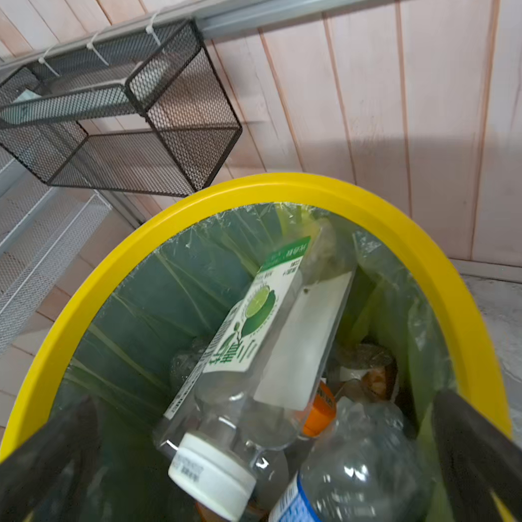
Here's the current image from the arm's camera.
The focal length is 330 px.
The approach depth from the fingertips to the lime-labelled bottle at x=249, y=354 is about 3in.
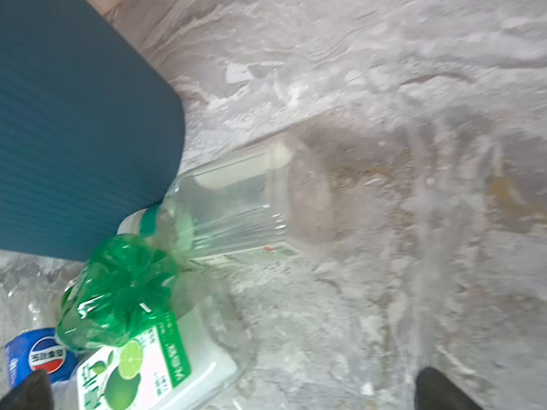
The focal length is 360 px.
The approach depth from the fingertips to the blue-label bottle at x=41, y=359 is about 5in.
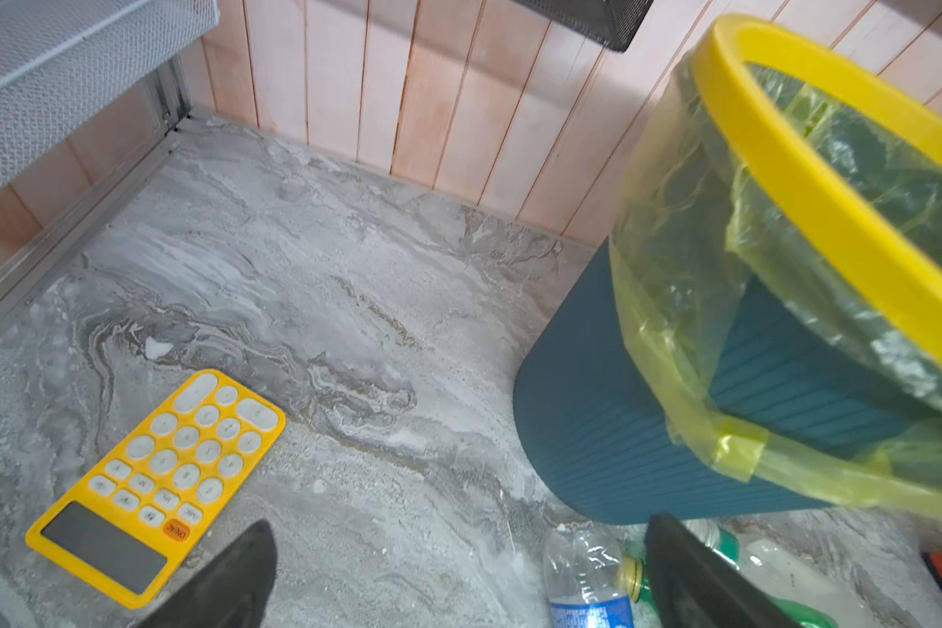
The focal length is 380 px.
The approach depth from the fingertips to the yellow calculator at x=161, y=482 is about 5in.
